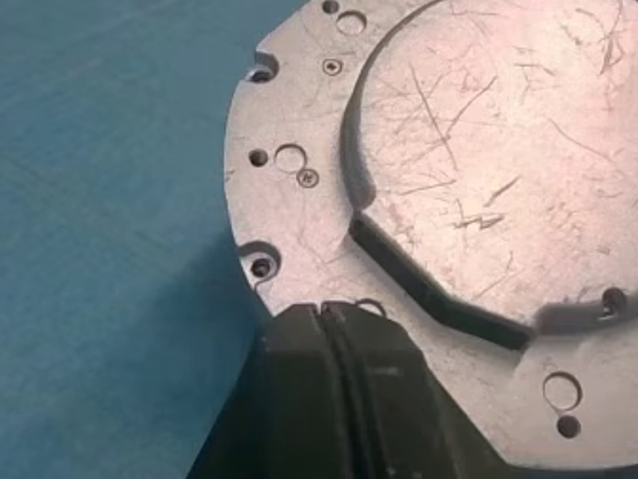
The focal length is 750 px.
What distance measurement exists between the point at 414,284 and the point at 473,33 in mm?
47

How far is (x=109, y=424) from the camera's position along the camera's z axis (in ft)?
0.41

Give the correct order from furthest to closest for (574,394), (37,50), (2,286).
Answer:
(37,50) > (2,286) > (574,394)

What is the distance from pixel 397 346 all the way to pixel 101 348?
75 mm

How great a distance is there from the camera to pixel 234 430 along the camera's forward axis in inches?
2.83

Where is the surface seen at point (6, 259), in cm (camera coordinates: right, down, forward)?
(-6.5, 0.4, 14.9)

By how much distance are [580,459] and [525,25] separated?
0.07 metres

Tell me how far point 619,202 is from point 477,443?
0.06 metres

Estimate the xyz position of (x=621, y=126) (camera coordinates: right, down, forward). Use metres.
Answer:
(0.046, -0.017, 0.119)

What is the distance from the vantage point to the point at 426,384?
0.07 meters

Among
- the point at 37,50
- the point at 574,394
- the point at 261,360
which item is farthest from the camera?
the point at 37,50

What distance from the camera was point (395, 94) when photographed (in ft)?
0.40

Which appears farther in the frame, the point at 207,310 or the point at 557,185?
the point at 207,310

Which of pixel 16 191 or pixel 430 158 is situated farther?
pixel 16 191

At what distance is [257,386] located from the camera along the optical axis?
0.07 m

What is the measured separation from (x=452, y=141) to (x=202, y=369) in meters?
0.06

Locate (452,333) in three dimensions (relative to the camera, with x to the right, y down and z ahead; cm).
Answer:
(1.8, 1.3, 10.5)

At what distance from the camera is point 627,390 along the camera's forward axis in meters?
0.10

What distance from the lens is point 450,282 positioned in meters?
0.10

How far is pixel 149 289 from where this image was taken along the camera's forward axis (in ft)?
0.48

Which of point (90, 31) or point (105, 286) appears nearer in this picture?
point (105, 286)

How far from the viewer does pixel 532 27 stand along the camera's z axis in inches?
5.03
